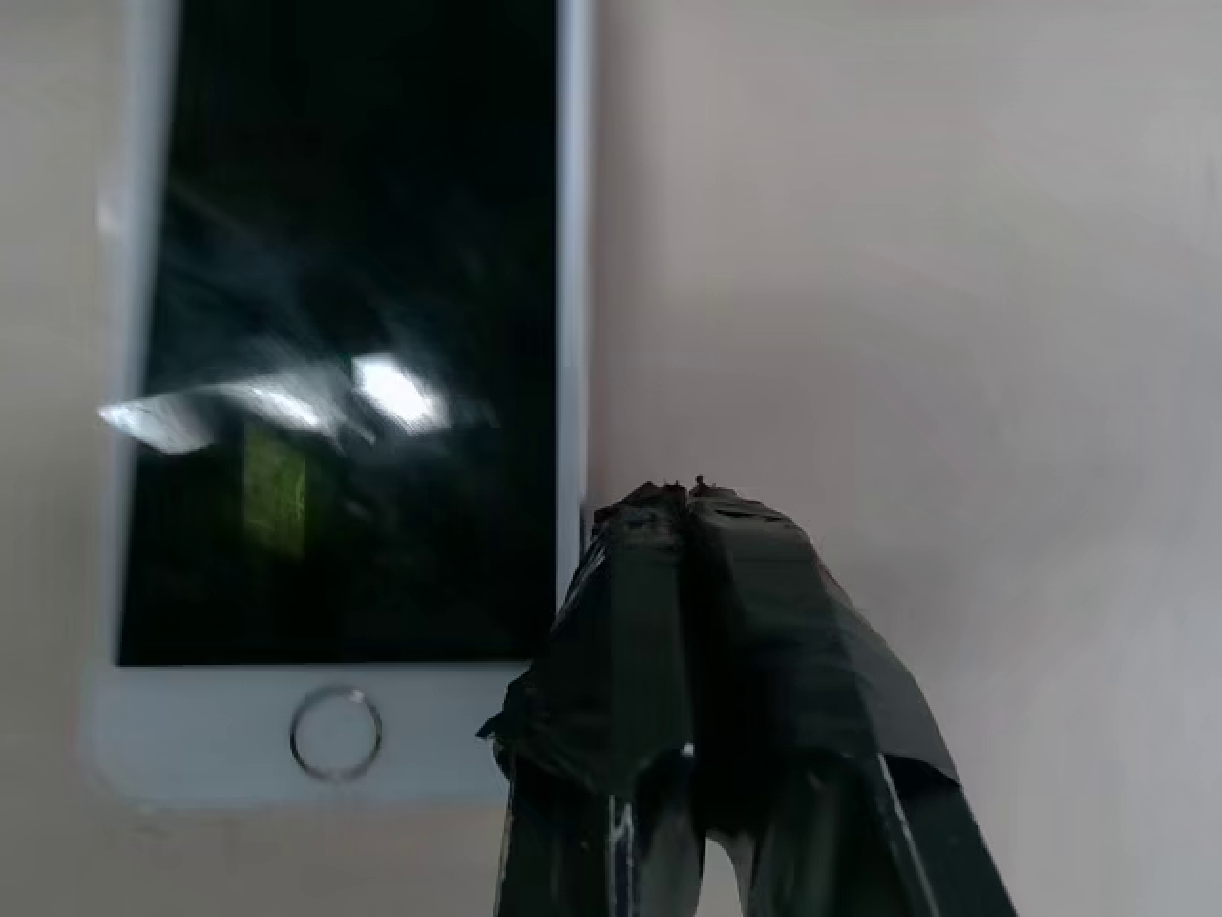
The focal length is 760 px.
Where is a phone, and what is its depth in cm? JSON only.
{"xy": [346, 209], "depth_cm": 9.9}
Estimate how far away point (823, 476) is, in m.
0.110
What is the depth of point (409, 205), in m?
0.100
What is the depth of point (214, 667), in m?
0.094
